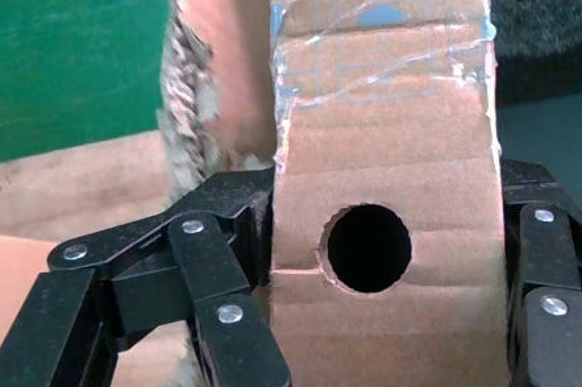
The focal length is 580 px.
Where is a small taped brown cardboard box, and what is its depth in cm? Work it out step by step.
Position in the image: (381, 142)
Opposite edges: (278, 139), (495, 133)
Apparent size = sqrt((495 - 278)^2 + (139 - 133)^2) = 217 px
True size ≈ 5.0 cm
Depth = focal length * true size / apparent size = 580 * 5.0 / 217 = 13.4 cm
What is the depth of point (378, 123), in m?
0.132
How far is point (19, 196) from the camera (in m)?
1.017
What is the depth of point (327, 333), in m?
0.125
